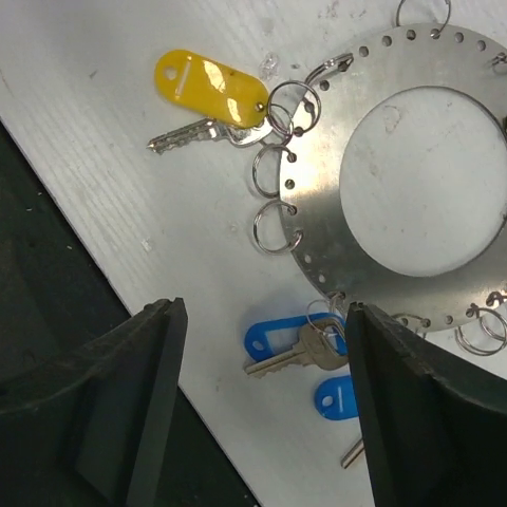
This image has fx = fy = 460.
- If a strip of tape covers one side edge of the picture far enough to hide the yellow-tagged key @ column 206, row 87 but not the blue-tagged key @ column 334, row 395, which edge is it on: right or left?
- left
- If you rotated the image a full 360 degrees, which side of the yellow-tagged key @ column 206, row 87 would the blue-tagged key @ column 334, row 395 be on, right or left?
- right
